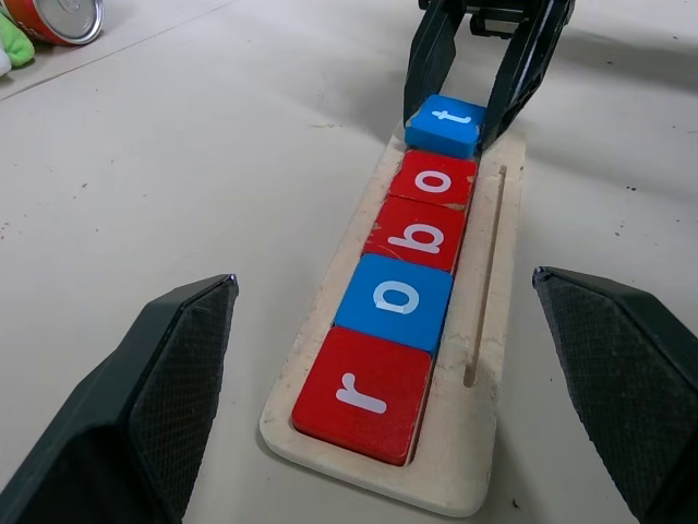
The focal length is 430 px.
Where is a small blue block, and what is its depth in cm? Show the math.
Location: (396, 299)
Edges: (349, 284), (444, 316)
Span in pixels = sqrt((444 - 349)**2 + (316 - 284)**2) = 100 px
Real span ~ 3.1 cm
Distance from the camera = focal length * real span / span in pixels = 430 * 3.1 / 100 = 13.3 cm
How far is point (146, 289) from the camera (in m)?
0.15
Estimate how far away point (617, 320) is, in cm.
7.1
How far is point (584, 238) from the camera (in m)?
0.16
